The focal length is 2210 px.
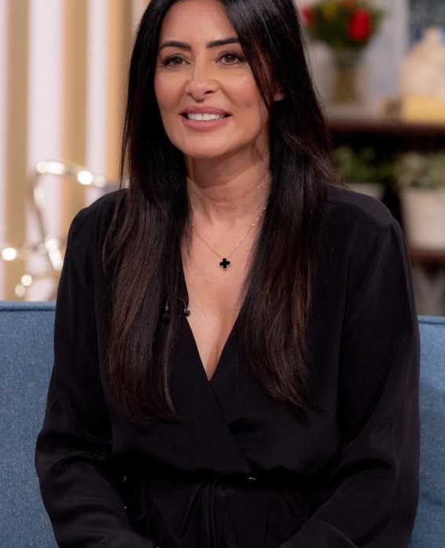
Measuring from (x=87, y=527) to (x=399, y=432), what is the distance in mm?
462

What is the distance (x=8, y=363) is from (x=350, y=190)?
733mm

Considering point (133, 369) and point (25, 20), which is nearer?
point (133, 369)

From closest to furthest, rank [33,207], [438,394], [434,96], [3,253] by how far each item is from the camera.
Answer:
[438,394]
[3,253]
[33,207]
[434,96]

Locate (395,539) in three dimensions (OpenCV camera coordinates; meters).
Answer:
(0.24, 0.36, 3.02)

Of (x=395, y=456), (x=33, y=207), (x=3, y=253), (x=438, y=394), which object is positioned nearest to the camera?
(x=395, y=456)

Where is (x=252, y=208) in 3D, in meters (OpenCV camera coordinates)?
(0.05, -0.10, 3.41)

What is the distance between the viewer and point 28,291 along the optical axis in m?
8.37

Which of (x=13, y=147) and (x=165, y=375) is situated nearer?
(x=165, y=375)

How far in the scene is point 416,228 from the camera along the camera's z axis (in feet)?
33.9

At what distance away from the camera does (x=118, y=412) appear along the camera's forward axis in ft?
10.6

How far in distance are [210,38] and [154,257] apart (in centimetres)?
37

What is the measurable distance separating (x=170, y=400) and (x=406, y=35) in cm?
964

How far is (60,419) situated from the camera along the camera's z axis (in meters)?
3.34

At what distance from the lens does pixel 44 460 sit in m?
3.32

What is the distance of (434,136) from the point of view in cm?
1067

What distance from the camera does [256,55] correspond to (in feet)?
10.5

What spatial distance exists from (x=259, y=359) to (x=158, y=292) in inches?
11.1

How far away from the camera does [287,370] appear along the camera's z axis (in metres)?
3.09

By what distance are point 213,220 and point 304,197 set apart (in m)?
0.21

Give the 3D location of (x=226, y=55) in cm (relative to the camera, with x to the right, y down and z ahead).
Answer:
(1, -32, 322)

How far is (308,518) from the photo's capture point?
310 cm

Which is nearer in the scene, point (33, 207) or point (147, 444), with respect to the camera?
point (147, 444)
